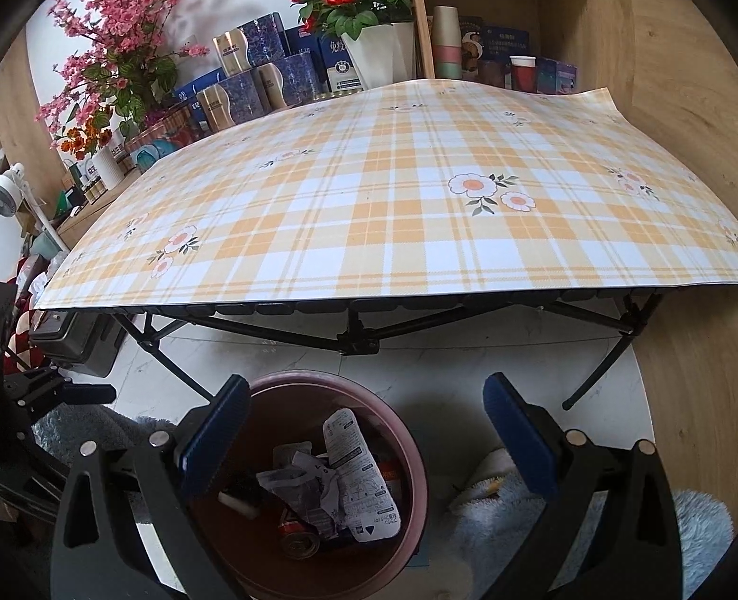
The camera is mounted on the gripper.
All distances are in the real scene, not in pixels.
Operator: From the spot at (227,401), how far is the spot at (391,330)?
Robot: 26.4 centimeters
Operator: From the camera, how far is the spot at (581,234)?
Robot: 15.6 centimeters
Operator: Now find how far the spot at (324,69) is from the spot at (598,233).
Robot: 88.8 centimeters
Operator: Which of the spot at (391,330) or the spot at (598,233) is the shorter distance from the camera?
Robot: the spot at (598,233)
